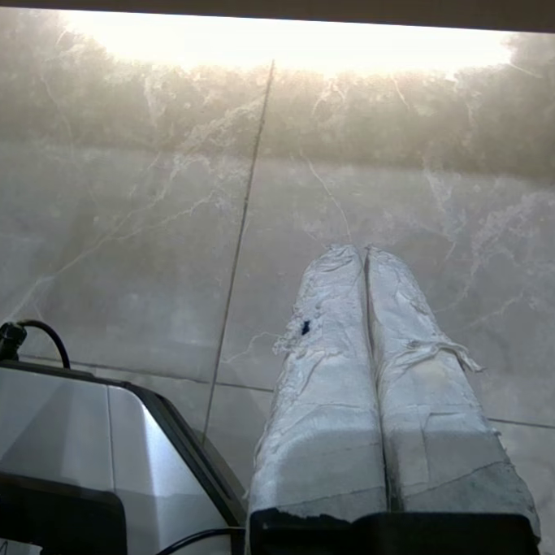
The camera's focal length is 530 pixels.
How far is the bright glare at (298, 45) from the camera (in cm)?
85.8
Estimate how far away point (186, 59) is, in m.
0.843
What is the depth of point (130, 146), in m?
0.810
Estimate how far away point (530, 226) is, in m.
0.718
